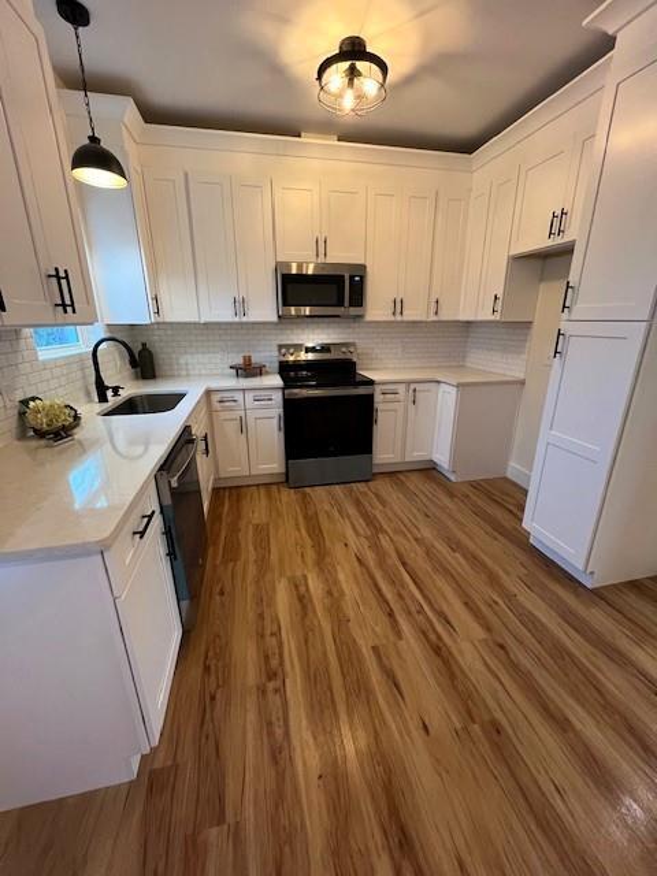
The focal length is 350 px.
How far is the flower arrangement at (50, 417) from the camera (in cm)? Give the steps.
Edges: (18, 412), (79, 425)
True size: about 27.1 cm
Size in pixels = sqrt((79 - 18)^2 + (425 - 412)^2) = 62 px
Depth = focal length * true size / size in pixels = 350 * 27.1 / 62 = 153.0 cm
